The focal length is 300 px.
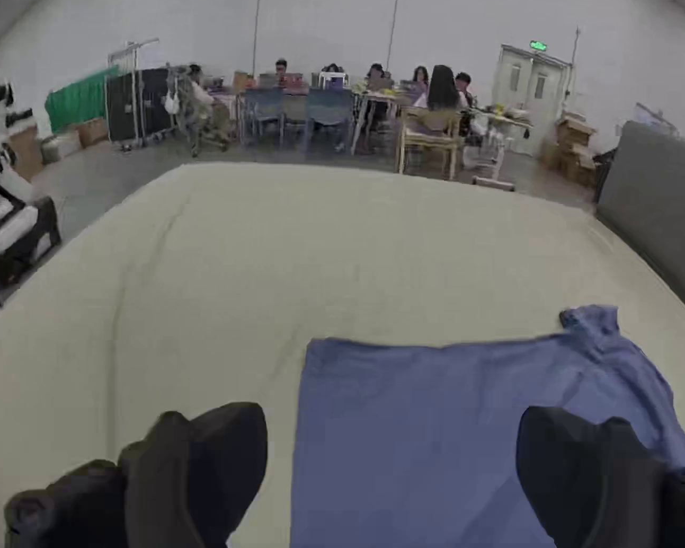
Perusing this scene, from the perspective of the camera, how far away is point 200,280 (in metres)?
0.578

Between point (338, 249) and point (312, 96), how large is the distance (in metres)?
2.640

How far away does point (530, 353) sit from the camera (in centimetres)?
43.1

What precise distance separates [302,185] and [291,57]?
5.387m

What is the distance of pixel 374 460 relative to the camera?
1.026ft

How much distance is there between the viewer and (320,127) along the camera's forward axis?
14.292 feet

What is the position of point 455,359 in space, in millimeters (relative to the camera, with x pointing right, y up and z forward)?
(173, -134, 433)

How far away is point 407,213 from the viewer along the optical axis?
0.880 m

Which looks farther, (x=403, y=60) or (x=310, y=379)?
(x=403, y=60)

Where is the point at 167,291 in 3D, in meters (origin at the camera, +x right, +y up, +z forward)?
(-0.352, -0.035, 0.546)

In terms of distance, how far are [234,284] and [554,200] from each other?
12.358ft

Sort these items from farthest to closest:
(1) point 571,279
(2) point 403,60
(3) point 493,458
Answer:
(2) point 403,60, (1) point 571,279, (3) point 493,458

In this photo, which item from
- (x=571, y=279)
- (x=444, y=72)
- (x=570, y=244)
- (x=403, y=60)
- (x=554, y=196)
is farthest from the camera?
(x=403, y=60)

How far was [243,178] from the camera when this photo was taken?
1.084 meters

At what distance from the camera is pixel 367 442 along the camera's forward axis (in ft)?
1.087

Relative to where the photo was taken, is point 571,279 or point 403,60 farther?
point 403,60

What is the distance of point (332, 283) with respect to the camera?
1.936 feet

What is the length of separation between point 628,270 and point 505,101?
5.807 m

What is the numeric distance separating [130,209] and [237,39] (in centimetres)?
592.5

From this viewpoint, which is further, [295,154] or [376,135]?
[376,135]

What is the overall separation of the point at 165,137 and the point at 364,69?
12.635ft

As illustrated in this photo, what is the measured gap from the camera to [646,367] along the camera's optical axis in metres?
0.353

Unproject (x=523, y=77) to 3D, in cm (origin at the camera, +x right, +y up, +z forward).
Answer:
(341.3, 397.9, 438.0)
